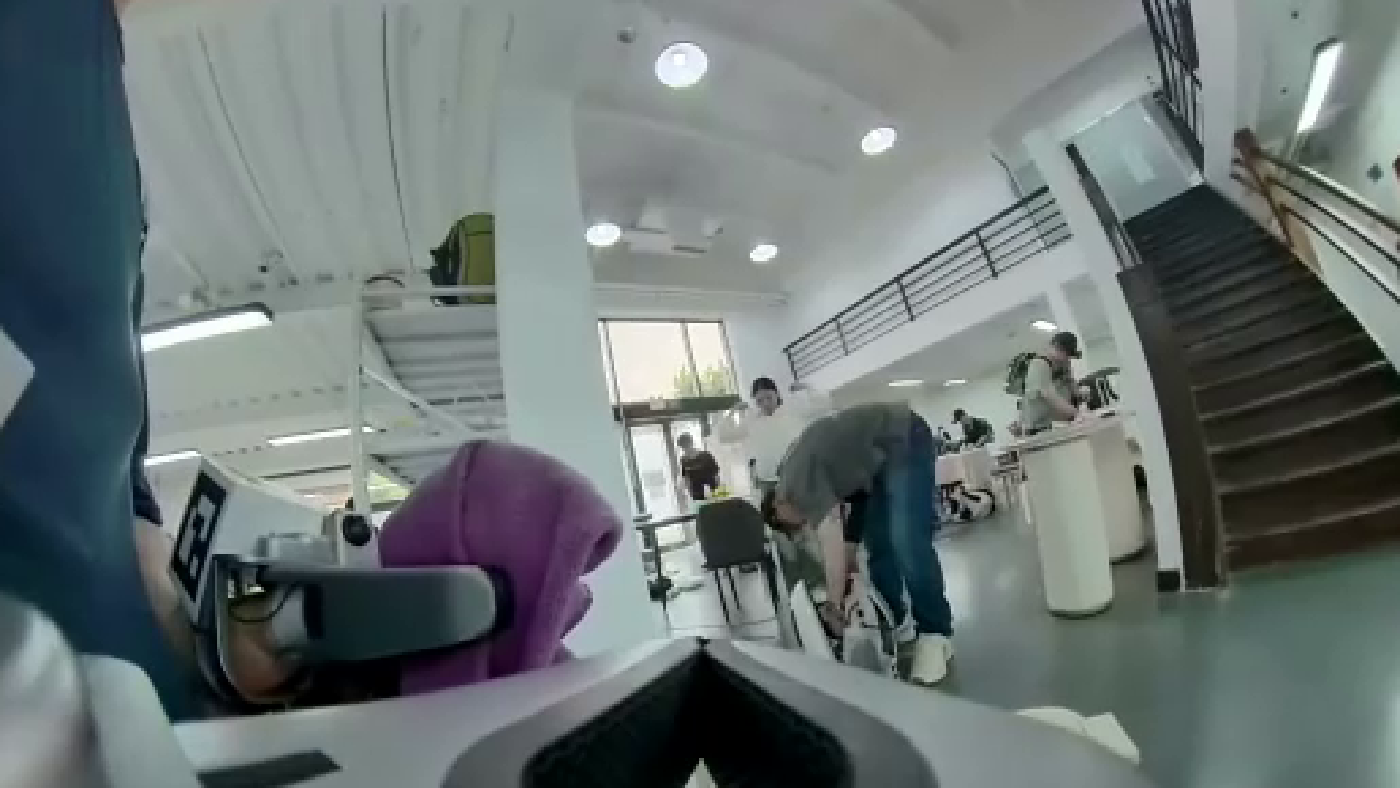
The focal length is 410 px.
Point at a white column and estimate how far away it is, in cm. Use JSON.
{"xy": [550, 354], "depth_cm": 100.6}
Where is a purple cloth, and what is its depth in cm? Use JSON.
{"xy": [509, 509], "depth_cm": 14.4}
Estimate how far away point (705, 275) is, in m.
7.25
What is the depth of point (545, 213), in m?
1.06
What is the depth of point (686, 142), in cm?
466.8
